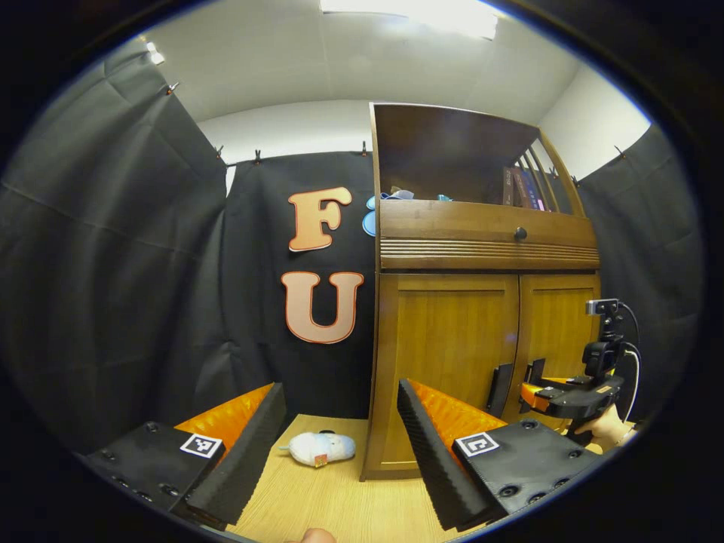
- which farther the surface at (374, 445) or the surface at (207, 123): the surface at (207, 123)
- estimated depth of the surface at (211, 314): 763 millimetres
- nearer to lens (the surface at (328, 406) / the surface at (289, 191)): the surface at (328, 406)
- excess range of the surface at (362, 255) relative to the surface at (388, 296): 527 millimetres
